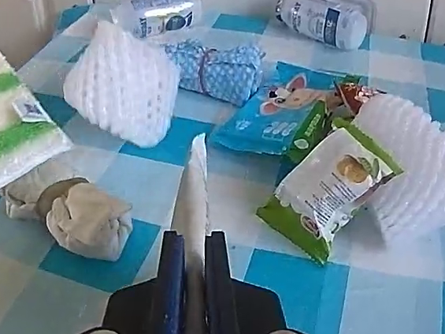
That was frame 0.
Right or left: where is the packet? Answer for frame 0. right
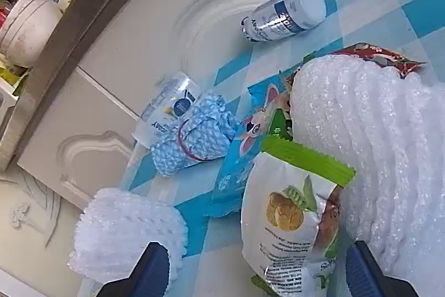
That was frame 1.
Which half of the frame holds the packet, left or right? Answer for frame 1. right
